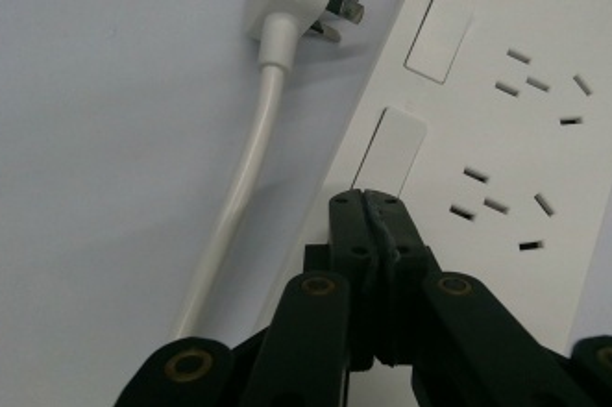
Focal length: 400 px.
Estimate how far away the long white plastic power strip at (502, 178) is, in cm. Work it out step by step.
Actual size: about 8.5 cm
Edge pixels: (345, 133), (605, 208)
Size in the image = sqrt((605 - 345)^2 + (208 - 133)^2) = 271 px
Distance = focal length * actual size / size in the image = 400 * 8.5 / 271 = 12.5 cm
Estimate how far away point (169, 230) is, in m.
0.132
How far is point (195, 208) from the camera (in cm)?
13.4
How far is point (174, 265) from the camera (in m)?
0.131
